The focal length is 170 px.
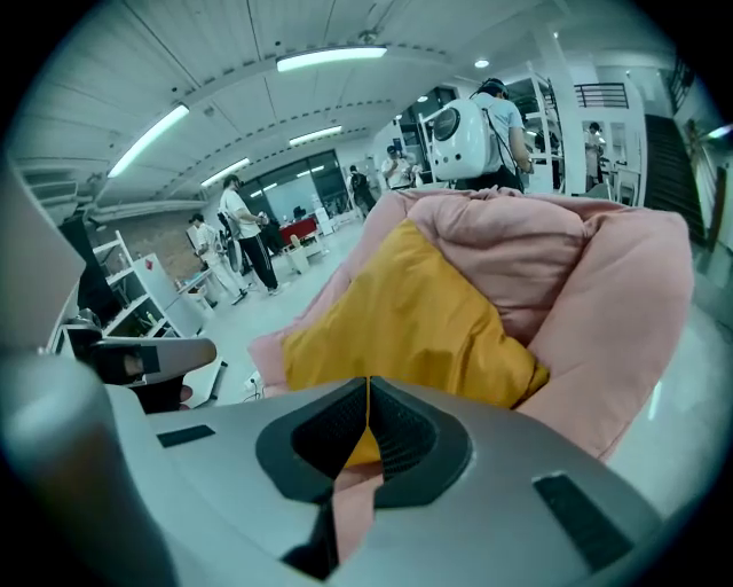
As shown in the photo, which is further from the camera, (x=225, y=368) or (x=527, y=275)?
(x=225, y=368)

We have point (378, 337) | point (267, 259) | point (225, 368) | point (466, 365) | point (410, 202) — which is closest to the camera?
point (466, 365)

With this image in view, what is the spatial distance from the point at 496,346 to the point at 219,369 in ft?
6.33

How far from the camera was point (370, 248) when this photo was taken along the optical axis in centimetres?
46.8

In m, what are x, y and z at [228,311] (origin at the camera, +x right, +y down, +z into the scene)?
(-2.377, 0.286, 2.455)

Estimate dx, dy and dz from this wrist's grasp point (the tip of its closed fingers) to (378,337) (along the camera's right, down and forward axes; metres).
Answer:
(0.020, 0.010, 0.143)

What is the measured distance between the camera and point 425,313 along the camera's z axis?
0.732 feet

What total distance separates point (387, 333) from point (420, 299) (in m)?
0.07

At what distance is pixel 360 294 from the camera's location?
11.92 inches

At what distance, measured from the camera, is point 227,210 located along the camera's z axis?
1.75m

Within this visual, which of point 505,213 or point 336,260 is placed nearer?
point 505,213

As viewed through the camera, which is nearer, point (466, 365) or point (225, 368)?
point (466, 365)

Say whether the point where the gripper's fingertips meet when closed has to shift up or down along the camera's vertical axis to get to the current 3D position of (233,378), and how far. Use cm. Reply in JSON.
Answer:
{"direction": "down", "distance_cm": 66.0}

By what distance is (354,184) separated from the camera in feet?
5.93

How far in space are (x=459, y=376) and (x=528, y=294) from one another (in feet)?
0.49

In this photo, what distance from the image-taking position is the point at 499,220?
0.683 ft

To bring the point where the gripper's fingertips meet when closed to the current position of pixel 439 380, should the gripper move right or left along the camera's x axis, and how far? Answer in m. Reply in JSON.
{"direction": "right", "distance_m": 0.090}

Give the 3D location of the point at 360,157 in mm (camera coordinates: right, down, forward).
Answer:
(-266, -3963, 4270)

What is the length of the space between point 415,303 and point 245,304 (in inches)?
118.87

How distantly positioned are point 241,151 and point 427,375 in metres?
4.91

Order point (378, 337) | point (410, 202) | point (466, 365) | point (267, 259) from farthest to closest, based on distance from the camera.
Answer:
point (267, 259) → point (410, 202) → point (378, 337) → point (466, 365)

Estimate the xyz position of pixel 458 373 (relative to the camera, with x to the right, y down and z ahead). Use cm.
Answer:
(10.3, 9.1, 17.7)

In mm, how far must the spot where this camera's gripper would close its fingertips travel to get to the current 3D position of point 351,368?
171

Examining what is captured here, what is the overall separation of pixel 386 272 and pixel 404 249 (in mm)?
56

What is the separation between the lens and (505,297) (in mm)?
216

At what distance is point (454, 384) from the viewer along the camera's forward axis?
177mm

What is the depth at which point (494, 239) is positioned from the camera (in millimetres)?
221
